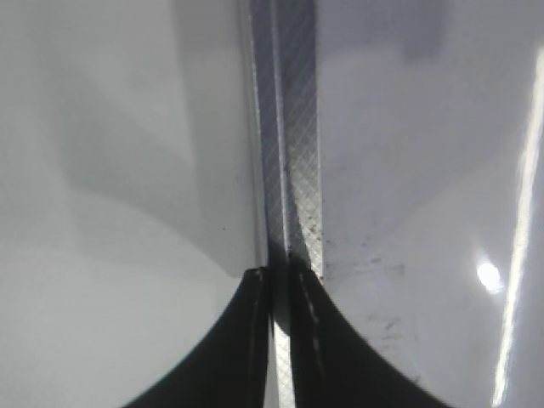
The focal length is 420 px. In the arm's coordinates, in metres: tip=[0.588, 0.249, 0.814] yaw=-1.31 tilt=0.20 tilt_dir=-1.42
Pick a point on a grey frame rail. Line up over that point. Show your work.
Grey frame rail: at (293, 127)
Spot straight below the gripper: (276, 298)
Offset right in the picture ≈ 0.003 m
Offset up in the picture ≈ 0.053 m
Picture right, in the arm's axes = (cos(yaw), sin(yaw)) = (cos(-1.31), sin(-1.31)) = (0.258, -0.966)
Picture up, in the arm's axes = (-sin(yaw), cos(yaw)) = (0.966, 0.258)
Move = offset right × picture right + offset up × picture up = 0.003 × (0.258, -0.966) + 0.053 × (0.966, 0.258) = (0.052, 0.011) m
Goal = tip + move = (0.588, 0.249) + (0.052, 0.011) = (0.640, 0.260) m
Distance to move = √(0.052² + 0.011²) = 0.053 m
Lined up before moving (within 0.02 m)? 0.053 ≥ 0.02, so no
